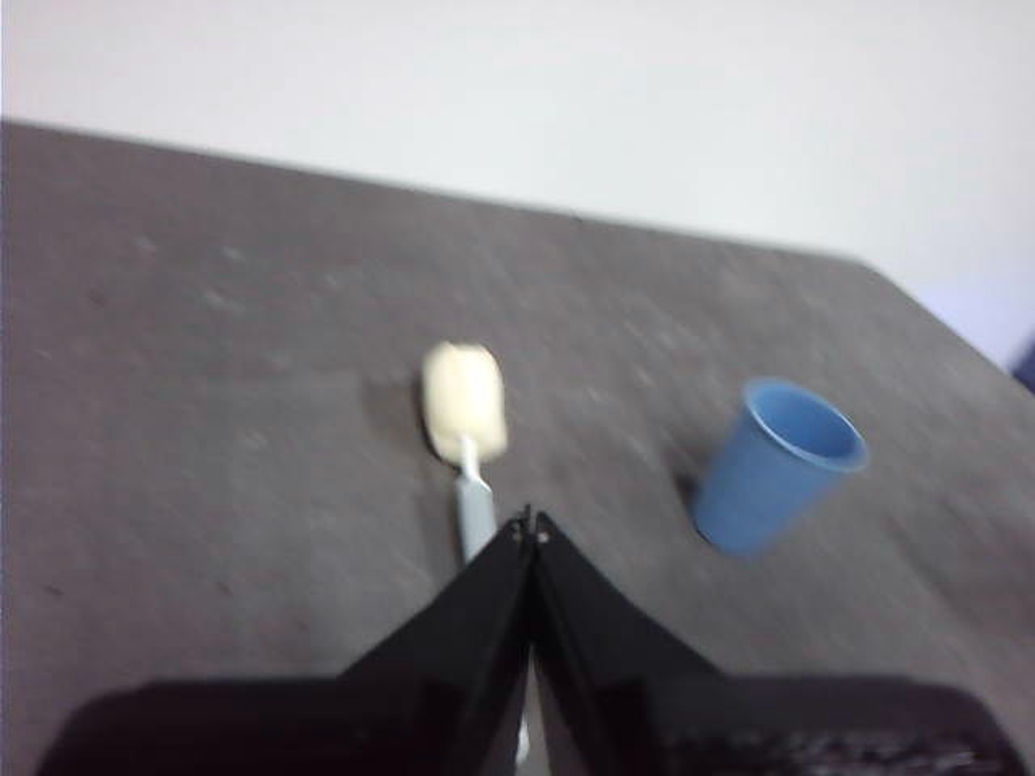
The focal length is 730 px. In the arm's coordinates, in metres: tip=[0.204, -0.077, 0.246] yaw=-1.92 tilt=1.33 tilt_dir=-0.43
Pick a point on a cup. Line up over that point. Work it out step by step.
Cup: at (777, 468)
Where the gripper would land: below the image
Error right in the image ≈ 0.210 m
Error up in the image ≈ 0.255 m
Image right, in the arm's axes = (cos(yaw), sin(yaw)) = (cos(-1.92), sin(-1.92)) = (-0.342, -0.940)
Image up, in the arm's axes = (-sin(yaw), cos(yaw)) = (0.940, -0.342)
Move = error right * image right + error up * image up = 0.210 * (-0.342, -0.940) + 0.255 * (0.940, -0.342) = (0.168, -0.285) m
Target = tip + move = (0.204, -0.077) + (0.168, -0.285) = (0.372, -0.362) m
Distance to move = sqrt(0.168^2 + (-0.285)^2) = 0.331 m
Already lined up (within 0.02 m)? 0.331 >= 0.02, so no
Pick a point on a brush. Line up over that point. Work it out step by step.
Brush: at (463, 422)
Where the gripper would land: below the image
Error right in the image ≈ 0.019 m
Error up in the image ≈ 0.288 m
Image right, in the arm's axes = (cos(yaw), sin(yaw)) = (cos(-1.92), sin(-1.92)) = (-0.342, -0.940)
Image up, in the arm's axes = (-sin(yaw), cos(yaw)) = (0.940, -0.342)
Move = error right * image right + error up * image up = 0.019 * (-0.342, -0.940) + 0.288 * (0.940, -0.342) = (0.264, -0.116) m
Target = tip + move = (0.204, -0.077) + (0.264, -0.116) = (0.468, -0.193) m
Distance to move = sqrt(0.264^2 + (-0.116)^2) = 0.288 m
Already lined up (within 0.02 m)? 0.288 >= 0.02, so no
